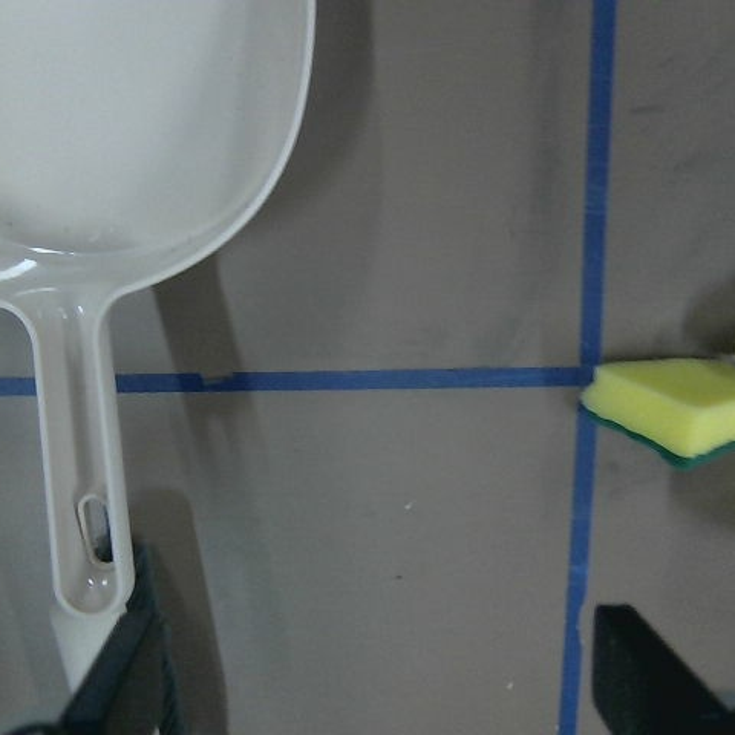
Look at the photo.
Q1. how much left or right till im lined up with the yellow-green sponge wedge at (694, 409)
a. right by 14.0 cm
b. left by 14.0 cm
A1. a

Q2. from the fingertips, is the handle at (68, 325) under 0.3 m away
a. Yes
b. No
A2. a

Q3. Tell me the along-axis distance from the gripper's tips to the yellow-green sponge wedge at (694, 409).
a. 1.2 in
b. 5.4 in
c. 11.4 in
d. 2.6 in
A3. b

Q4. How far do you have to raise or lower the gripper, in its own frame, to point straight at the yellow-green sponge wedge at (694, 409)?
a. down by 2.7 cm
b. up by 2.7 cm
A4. b

